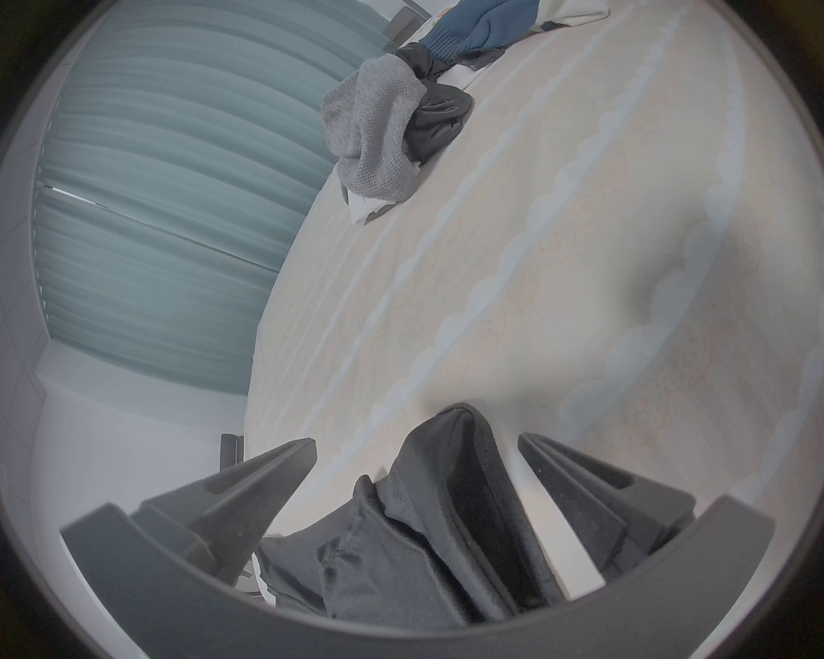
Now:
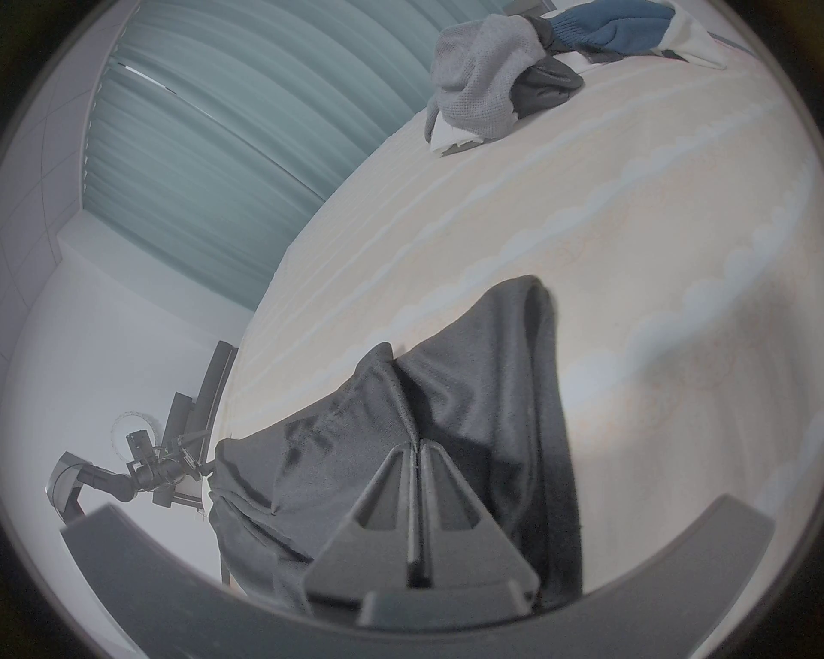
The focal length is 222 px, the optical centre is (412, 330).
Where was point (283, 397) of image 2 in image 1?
[304, 493]
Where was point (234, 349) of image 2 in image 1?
[239, 438]
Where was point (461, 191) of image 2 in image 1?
[389, 269]
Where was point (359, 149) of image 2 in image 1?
[294, 211]
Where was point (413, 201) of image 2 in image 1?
[352, 283]
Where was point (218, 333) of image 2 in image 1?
[218, 428]
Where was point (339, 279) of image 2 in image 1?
[313, 371]
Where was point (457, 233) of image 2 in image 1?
[397, 321]
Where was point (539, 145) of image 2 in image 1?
[445, 200]
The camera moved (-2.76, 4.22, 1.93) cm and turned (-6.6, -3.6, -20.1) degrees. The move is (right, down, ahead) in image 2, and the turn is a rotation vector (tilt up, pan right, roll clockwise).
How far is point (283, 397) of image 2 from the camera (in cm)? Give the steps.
Match in image 1: (304, 493)
Lens distortion: too large to triangulate
Depth ≈ 23.9 cm
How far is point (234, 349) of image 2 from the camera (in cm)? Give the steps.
Match in image 1: (239, 438)
Lens distortion: too large to triangulate
Depth ≈ 186.3 cm
